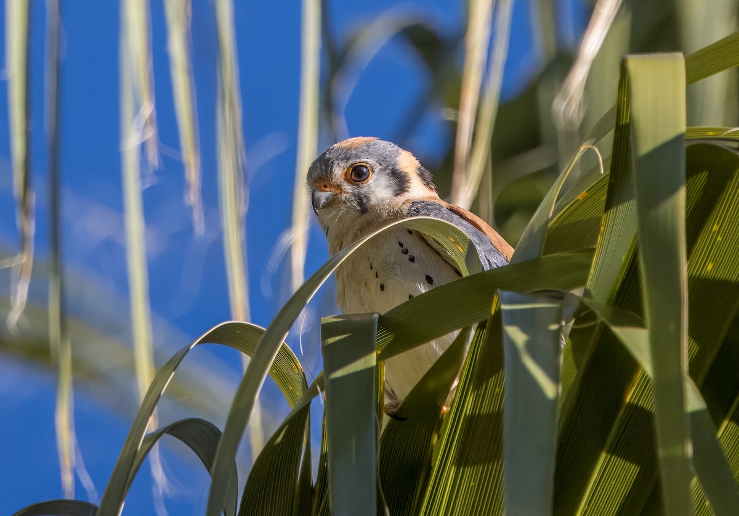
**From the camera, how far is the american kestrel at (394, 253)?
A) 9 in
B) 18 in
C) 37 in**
B)

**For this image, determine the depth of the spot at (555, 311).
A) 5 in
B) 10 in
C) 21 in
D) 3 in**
B)

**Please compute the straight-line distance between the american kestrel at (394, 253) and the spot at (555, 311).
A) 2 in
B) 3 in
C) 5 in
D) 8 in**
D)

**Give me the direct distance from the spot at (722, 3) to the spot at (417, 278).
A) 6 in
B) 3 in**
A)

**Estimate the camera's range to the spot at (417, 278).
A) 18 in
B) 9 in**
A)

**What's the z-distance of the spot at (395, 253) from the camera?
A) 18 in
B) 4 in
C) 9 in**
A)

